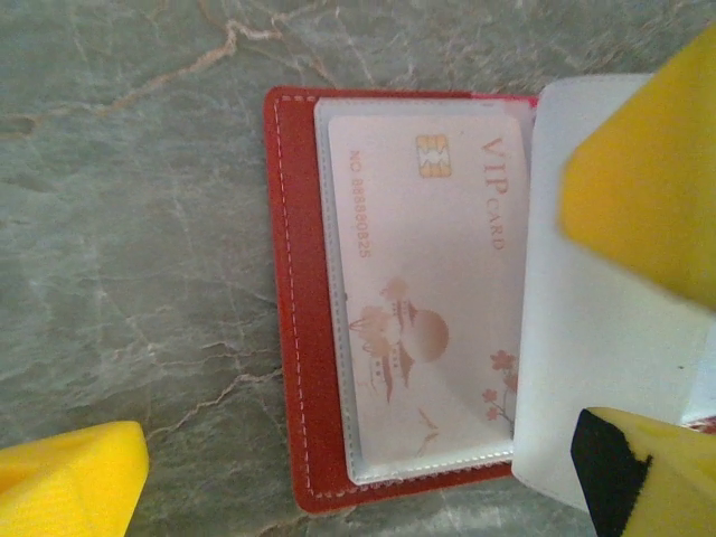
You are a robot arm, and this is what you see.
How do I reposition the tool tip sideways and up or down so it's aimed at the open card holder at (293, 336)?
=> 1.6 cm left, 1.0 cm up
